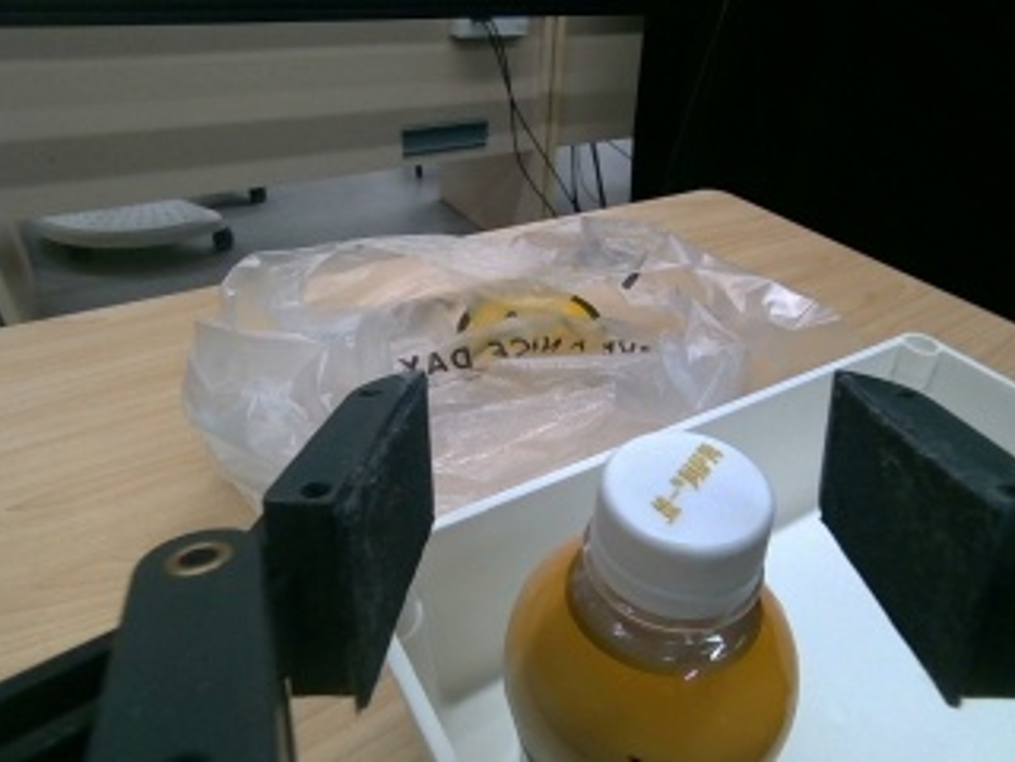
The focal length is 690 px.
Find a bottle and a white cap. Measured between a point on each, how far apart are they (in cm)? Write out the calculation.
Bottle: at (651, 655), depth ≈ 9.6 cm
White cap: at (683, 515), depth ≈ 9.2 cm
Gap in the image plane ≈ 2.1 cm
Depth gap = 9.6 - 9.2 = 0.4 cm
Straight-line distance = sqrt(gap in the image plane^2 + depth gap^2) = sqrt(2.1^2 + 0.4^2) = 2.1 cm
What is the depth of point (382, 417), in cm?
8.8
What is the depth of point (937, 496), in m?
0.077
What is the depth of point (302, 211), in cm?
207.6
